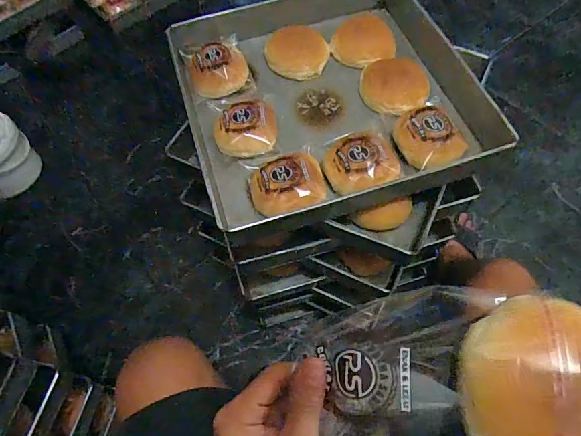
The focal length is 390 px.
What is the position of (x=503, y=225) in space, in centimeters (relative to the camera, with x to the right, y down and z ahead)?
(55.7, 2.0, 102.2)

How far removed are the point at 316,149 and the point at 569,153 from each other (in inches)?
36.57

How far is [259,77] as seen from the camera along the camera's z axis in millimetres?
640

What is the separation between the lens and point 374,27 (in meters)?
0.676

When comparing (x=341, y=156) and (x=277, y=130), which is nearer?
(x=341, y=156)

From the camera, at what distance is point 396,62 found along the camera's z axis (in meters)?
0.608

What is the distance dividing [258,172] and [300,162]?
0.059m

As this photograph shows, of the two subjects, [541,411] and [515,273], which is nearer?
[541,411]

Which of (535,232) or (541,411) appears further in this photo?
(535,232)

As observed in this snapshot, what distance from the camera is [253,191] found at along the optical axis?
53.1cm

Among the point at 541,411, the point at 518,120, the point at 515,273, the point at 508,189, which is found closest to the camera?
the point at 541,411

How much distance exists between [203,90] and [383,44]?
31.4 cm

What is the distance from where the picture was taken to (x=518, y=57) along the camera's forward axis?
4.220ft

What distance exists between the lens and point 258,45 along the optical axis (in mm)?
676

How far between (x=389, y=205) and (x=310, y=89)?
239mm

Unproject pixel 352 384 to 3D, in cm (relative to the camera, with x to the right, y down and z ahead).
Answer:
(4.0, 10.6, 24.9)

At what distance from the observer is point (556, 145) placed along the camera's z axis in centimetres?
113.7

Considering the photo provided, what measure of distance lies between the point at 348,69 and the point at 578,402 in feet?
1.877

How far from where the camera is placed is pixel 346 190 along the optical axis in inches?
20.46

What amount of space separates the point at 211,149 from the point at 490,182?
30.49 inches

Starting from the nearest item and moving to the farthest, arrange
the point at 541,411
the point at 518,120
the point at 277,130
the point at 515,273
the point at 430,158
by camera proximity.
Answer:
the point at 541,411 < the point at 515,273 < the point at 430,158 < the point at 277,130 < the point at 518,120

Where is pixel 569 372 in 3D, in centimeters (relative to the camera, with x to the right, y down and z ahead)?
(14.9, 8.2, 20.8)

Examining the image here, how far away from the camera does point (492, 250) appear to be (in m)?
1.026
